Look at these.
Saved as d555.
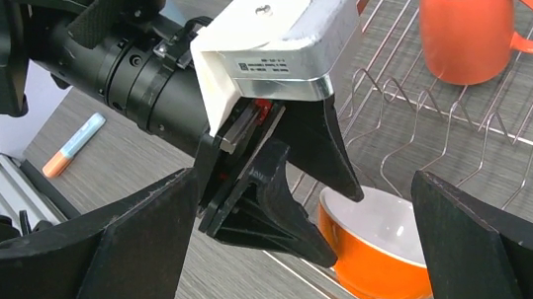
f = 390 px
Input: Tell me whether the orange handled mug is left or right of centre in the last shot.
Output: Right.
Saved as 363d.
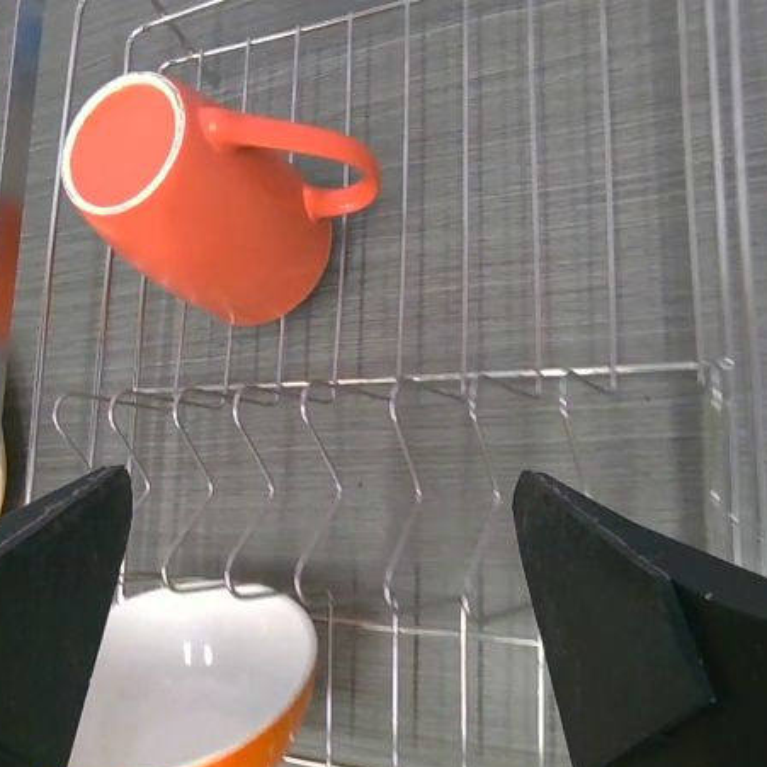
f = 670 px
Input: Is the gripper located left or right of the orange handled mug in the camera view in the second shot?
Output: Right.
